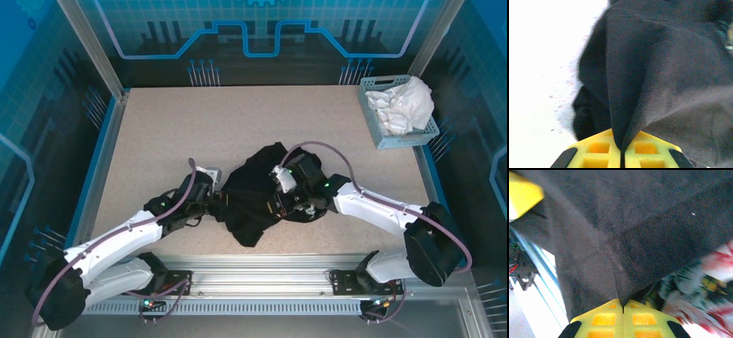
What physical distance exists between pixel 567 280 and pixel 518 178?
98mm

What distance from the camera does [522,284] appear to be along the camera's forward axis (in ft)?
1.083

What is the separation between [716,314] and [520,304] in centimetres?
43.1

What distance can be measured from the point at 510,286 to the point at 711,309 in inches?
18.88

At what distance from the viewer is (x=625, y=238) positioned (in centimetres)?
9.2

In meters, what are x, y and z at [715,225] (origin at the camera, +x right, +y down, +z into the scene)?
(0.068, -0.022, 0.098)

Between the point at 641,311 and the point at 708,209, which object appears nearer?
the point at 641,311

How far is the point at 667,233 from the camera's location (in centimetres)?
9.4

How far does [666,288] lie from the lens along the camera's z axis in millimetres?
112

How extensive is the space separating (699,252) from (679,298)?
0.036 m

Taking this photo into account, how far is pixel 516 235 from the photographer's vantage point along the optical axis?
0.379m

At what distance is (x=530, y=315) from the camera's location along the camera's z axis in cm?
32.5

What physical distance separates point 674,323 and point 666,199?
0.079m

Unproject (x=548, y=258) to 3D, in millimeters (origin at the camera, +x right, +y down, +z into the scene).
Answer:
(-159, 8, 295)

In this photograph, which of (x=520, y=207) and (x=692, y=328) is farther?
(x=520, y=207)

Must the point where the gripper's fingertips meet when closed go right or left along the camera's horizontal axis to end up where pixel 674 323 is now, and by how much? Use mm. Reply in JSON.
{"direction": "right", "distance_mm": 23}

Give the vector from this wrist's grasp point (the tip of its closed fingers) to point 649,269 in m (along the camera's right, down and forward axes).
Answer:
(0.017, -0.025, -0.001)

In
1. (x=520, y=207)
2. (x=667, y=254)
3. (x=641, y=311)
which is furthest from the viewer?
(x=520, y=207)

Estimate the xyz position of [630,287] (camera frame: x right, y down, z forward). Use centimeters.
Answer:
(0.6, 2.1, 8.8)

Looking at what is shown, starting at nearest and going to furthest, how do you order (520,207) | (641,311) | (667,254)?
(641,311) → (667,254) → (520,207)

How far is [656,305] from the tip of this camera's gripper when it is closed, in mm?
35

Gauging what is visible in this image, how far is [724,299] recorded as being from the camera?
0.080 meters

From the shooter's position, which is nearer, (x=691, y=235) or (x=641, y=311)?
(x=641, y=311)

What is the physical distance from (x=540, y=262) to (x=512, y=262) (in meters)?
0.084

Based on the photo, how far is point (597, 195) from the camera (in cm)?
10.1

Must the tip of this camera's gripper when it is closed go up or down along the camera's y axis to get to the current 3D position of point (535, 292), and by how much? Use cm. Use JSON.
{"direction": "down", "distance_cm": 5.2}

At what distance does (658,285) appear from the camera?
12.0cm
